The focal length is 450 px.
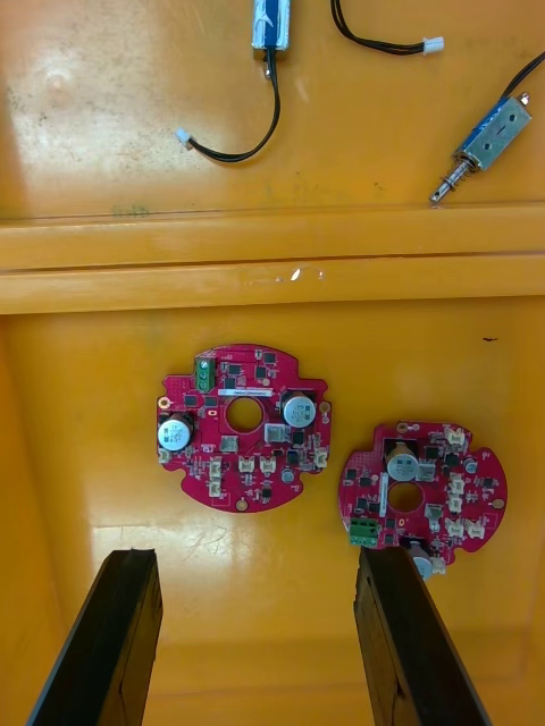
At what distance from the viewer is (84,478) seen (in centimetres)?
25.5

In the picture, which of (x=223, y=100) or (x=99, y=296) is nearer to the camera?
(x=99, y=296)

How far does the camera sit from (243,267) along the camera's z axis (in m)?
0.159

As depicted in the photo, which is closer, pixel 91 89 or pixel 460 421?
pixel 91 89

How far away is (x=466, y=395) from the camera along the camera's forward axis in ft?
0.801

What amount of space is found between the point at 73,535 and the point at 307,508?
0.141m

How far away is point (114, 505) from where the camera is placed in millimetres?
261

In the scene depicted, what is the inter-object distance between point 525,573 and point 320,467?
158 mm

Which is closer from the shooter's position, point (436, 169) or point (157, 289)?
point (157, 289)

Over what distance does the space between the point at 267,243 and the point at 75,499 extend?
196 millimetres

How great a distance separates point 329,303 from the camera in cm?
22.8

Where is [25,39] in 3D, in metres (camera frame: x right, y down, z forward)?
(-0.105, -0.139, 0.196)

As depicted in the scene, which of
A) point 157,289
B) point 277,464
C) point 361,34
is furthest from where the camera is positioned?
point 277,464

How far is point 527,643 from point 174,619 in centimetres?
23.4

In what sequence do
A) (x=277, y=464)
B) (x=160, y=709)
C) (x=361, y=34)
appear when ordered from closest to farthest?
(x=361, y=34) < (x=277, y=464) < (x=160, y=709)

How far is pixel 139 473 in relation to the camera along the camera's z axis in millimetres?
255

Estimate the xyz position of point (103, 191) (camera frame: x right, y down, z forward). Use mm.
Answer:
(-76, -77, 213)

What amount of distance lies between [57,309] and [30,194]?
87 millimetres

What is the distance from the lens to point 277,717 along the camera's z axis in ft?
0.968

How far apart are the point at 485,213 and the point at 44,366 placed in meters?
0.218

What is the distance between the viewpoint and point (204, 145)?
0.208m

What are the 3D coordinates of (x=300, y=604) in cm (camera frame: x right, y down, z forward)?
(2.5, 16.1, 28.2)

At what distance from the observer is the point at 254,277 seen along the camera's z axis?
160mm
